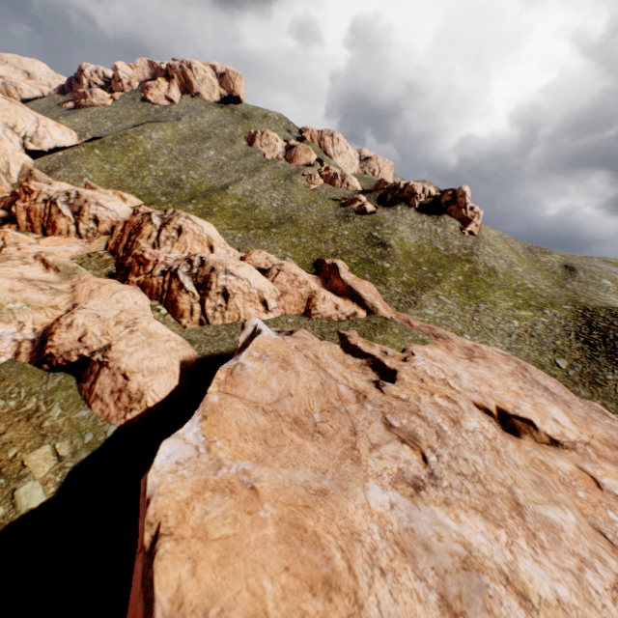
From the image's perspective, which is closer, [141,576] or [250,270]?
[141,576]

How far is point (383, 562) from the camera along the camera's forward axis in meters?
11.7

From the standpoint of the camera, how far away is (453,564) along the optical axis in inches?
496

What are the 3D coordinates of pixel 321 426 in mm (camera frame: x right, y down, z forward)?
(743, 7220, 19016)

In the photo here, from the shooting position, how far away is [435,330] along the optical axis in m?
37.1

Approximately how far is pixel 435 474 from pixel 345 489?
17.4ft

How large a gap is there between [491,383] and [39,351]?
41.0 m

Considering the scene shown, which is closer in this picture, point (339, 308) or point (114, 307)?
point (114, 307)

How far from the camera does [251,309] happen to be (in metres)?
37.9

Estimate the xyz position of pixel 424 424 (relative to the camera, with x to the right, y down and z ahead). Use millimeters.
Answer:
(7049, 7049, 18875)

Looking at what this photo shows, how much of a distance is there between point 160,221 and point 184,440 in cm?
4218

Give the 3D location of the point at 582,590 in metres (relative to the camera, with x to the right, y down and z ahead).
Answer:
(12.17, 12.51, 13.73)

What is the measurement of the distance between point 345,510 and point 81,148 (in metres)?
93.8

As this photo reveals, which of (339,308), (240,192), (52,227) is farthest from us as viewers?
(240,192)

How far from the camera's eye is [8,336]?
27906mm

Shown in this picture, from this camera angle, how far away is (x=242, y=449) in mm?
15789

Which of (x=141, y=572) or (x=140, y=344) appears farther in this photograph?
(x=140, y=344)

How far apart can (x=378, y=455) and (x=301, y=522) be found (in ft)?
21.5

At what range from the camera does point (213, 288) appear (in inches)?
1417

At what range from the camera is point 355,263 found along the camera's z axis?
53.2m

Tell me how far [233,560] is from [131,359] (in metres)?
20.8

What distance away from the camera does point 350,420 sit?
19391 mm

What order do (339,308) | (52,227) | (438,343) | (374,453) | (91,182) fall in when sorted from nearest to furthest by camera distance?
(374,453) → (438,343) → (339,308) → (52,227) → (91,182)
